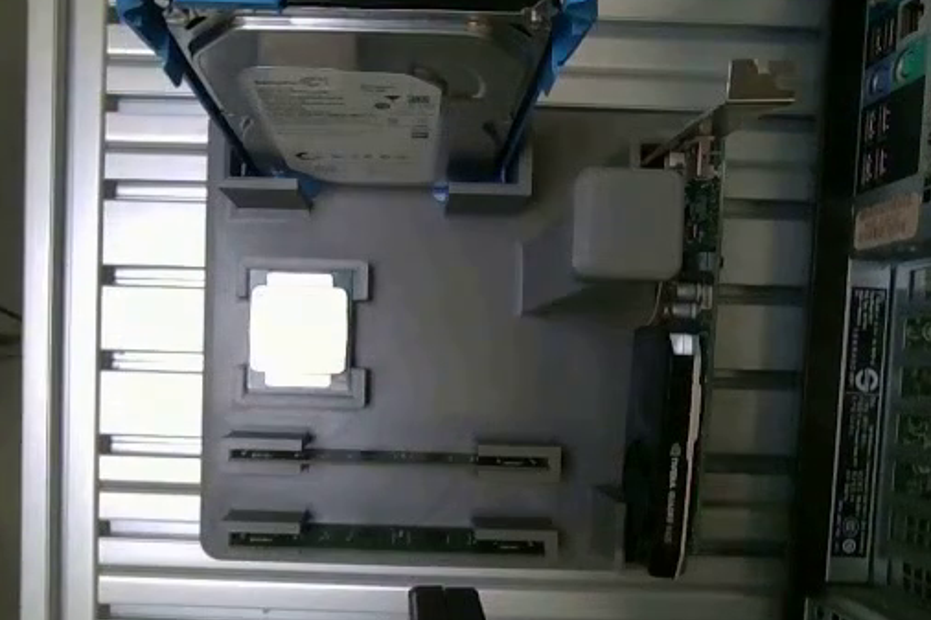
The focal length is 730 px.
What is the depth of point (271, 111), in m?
0.24
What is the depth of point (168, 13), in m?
0.18
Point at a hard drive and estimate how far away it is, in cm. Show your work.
Pixel: (392, 70)
Edge pixels: (166, 61), (554, 70)
Span in pixels = sqrt((554 - 166)**2 + (70 - 61)**2) = 388 px
True span ~ 10.9 cm
Distance from the camera = focal length * true span / span in pixels = 730 * 10.9 / 388 = 20.5 cm
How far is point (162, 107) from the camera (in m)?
0.34
